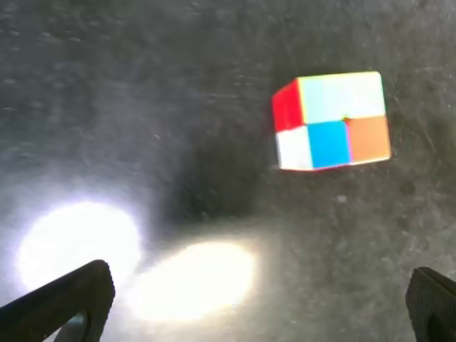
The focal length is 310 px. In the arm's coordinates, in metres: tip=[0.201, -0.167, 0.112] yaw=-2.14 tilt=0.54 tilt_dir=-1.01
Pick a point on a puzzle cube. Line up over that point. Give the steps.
Puzzle cube: pixel (332, 121)
Going straight down, the gripper lands at: (222, 218)
Error right in the image ≈ 0.051 m
Error up in the image ≈ 0.059 m
Image right, in the arm's axes = (cos(yaw), sin(yaw)) = (cos(-2.14), sin(-2.14)) = (-0.539, -0.842)
Image up, in the arm's axes = (-sin(yaw), cos(yaw)) = (0.842, -0.539)
Move = error right · image right + error up · image up = 0.051 · (-0.539, -0.842) + 0.059 · (0.842, -0.539) = (0.022, -0.075) m
Goal = tip + move = (0.201, -0.167) + (0.022, -0.075) = (0.223, -0.242) m
Length of the move = √(0.022² + (-0.075)²) = 0.078 m
Lined up already (within 0.02 m)? 0.078 ≥ 0.02, so no
